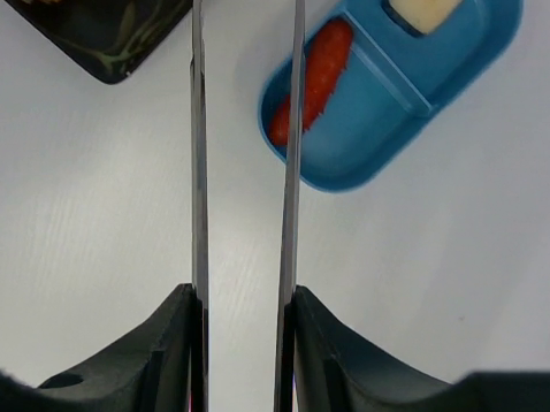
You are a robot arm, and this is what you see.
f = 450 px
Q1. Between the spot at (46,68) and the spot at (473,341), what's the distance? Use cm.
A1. That's roughly 42.2 cm.

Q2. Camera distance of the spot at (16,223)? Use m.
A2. It's 0.357 m away.

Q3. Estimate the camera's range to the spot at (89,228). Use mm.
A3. The camera is 362 mm from the spot at (89,228).

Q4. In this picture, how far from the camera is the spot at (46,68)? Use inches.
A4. Its depth is about 13.2 in.

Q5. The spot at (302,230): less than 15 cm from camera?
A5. No.

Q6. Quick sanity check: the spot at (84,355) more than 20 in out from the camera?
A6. No.

